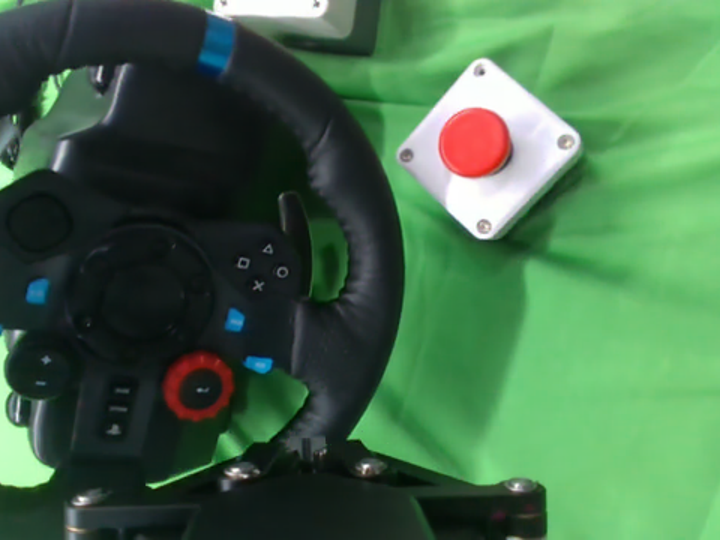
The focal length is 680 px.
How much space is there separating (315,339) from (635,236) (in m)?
0.192

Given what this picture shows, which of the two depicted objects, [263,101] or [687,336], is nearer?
[263,101]

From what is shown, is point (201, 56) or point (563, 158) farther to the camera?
point (563, 158)

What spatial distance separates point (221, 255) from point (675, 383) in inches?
10.28

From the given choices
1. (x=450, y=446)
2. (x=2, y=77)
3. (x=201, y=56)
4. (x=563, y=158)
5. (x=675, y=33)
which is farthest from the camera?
(x=450, y=446)

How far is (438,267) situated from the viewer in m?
0.434

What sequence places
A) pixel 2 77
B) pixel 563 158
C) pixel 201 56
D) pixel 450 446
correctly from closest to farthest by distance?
pixel 2 77 → pixel 201 56 → pixel 563 158 → pixel 450 446

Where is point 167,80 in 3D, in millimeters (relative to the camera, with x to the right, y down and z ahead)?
(-104, -103, 361)

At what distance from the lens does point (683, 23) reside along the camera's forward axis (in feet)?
1.263

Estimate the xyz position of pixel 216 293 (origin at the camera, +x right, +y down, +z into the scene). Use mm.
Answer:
(-73, 12, 340)

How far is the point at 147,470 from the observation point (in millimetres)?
351

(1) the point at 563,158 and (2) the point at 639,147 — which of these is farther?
(2) the point at 639,147

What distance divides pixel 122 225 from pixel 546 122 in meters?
0.215

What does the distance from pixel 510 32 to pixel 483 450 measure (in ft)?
0.838

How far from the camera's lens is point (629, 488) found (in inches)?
15.82

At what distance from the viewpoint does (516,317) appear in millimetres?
419

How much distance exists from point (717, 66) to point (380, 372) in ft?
0.809

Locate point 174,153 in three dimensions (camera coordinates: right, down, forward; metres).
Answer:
(-0.103, -0.065, 0.371)

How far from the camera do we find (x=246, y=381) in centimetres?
47.2

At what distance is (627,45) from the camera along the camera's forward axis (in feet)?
1.292

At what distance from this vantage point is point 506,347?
16.63 inches

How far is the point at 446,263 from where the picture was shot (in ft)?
1.419

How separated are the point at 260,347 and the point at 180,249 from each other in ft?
0.219
